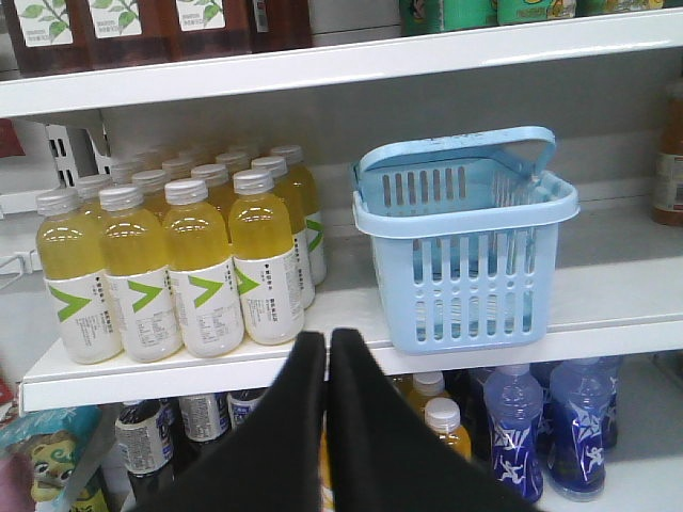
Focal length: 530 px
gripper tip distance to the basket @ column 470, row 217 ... 344 mm
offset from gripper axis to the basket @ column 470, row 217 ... right: 122 mm, then down: 78 mm
